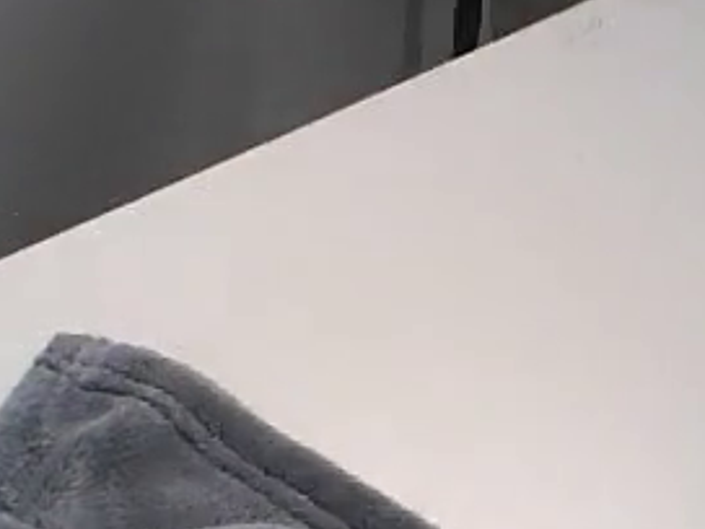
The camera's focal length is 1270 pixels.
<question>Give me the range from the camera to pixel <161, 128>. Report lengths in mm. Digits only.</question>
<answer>977</answer>
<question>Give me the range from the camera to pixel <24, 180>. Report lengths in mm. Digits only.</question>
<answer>918</answer>
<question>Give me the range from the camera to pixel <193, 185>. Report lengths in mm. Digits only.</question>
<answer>449</answer>
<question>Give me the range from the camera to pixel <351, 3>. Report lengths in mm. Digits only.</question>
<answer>1039</answer>
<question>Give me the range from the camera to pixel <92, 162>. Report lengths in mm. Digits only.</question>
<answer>952</answer>
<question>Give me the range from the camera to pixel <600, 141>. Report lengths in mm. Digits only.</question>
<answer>470</answer>
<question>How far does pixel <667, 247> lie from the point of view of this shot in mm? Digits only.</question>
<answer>426</answer>
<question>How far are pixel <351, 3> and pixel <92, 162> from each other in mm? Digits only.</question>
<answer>249</answer>
